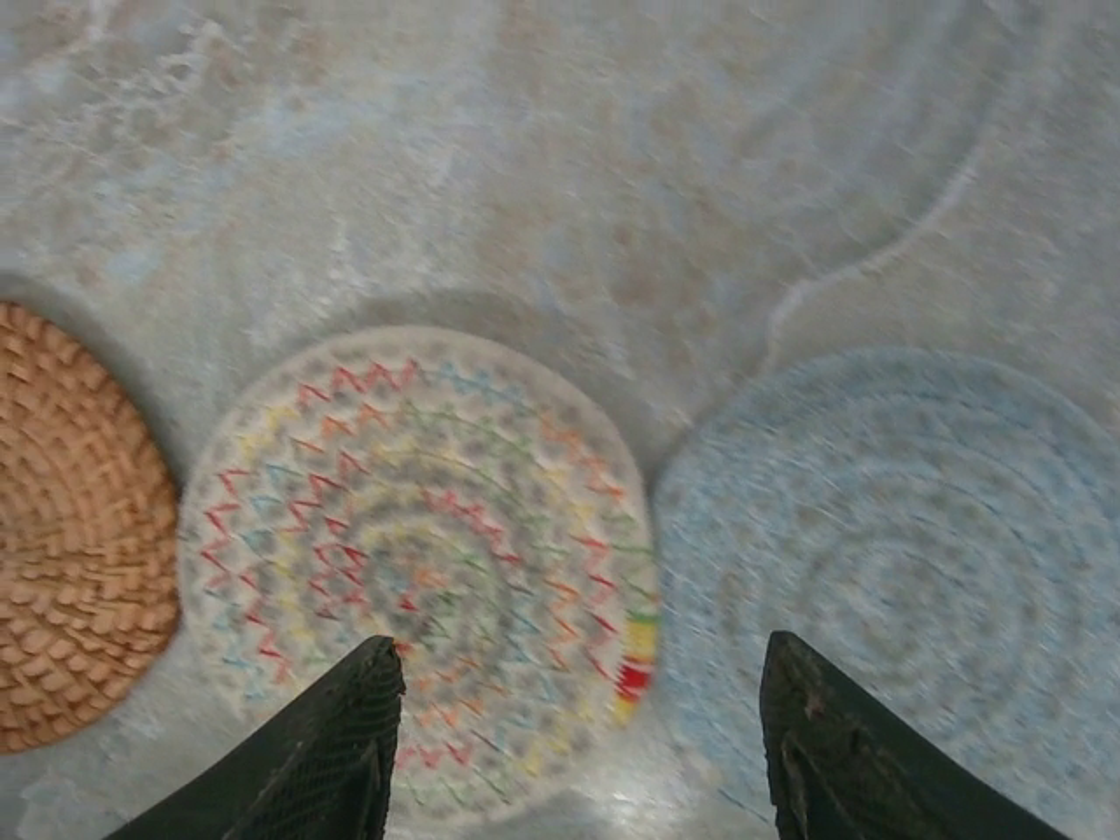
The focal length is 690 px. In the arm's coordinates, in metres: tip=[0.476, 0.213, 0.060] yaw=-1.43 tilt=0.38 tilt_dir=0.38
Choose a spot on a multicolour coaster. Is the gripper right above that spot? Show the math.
Multicolour coaster: pixel (420, 569)
Going straight down, the gripper lands at: (600, 574)
Error right in the picture ≈ -0.037 m
Error up in the picture ≈ 0.000 m
Picture right, in the arm's axes = (cos(yaw), sin(yaw)) = (cos(-1.43), sin(-1.43)) = (0.140, -0.990)
Picture up, in the arm's axes = (-sin(yaw), cos(yaw)) = (0.990, 0.140)
Move = error right × picture right + error up × picture up = -0.037 × (0.140, -0.990) + 0.000 × (0.990, 0.140) = (-0.005, 0.037) m
Target = tip + move = (0.476, 0.213) + (-0.005, 0.037) = (0.471, 0.250) m
Distance to move = √((-0.005)² + 0.037²) = 0.037 m
Lined up (within 0.02 m)? 0.037 ≥ 0.02, so no
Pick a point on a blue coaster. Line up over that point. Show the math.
Blue coaster: pixel (893, 560)
Going straight down, the gripper lands at: (600, 574)
Error right in the picture ≈ 0.057 m
Error up in the picture ≈ 0.004 m
Picture right, in the arm's axes = (cos(yaw), sin(yaw)) = (cos(-1.43), sin(-1.43)) = (0.140, -0.990)
Picture up, in the arm's axes = (-sin(yaw), cos(yaw)) = (0.990, 0.140)
Move = error right × picture right + error up × picture up = 0.057 × (0.140, -0.990) + 0.004 × (0.990, 0.140) = (0.012, -0.056) m
Target = tip + move = (0.476, 0.213) + (0.012, -0.056) = (0.488, 0.157) m
Distance to move = √(0.012² + (-0.056)²) = 0.057 m
Already lined up (within 0.02 m)? 0.057 ≥ 0.02, so no
